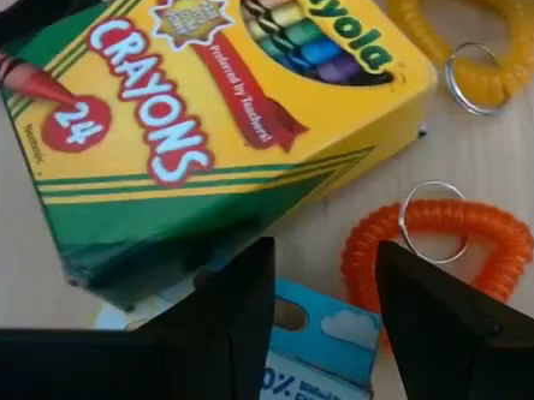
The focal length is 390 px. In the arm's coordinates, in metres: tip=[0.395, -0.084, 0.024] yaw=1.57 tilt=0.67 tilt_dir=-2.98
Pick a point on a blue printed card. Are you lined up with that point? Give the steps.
Blue printed card: at (300, 352)
Where the gripper would land, going straight down: (322, 257)
Gap right in the picture ≈ -0.006 m
Gap up in the picture ≈ -0.025 m
Picture right, in the arm's axes = (cos(yaw), sin(yaw)) = (cos(1.57), sin(1.57)) = (0.001, 1.000)
Picture up, in the arm's axes = (-sin(yaw), cos(yaw)) = (-1.000, 0.001)
Move = gap right × picture right + gap up × picture up = -0.006 × (0.001, 1.000) + (-0.025) × (-1.000, 0.001) = (0.025, -0.006) m
New position = tip + move = (0.395, -0.084) + (0.025, -0.006) = (0.420, -0.090) m
Length of the move = √(0.025² + (-0.006)²) = 0.026 m
Lined up (within 0.02 m)? 0.026 ≥ 0.02, so no
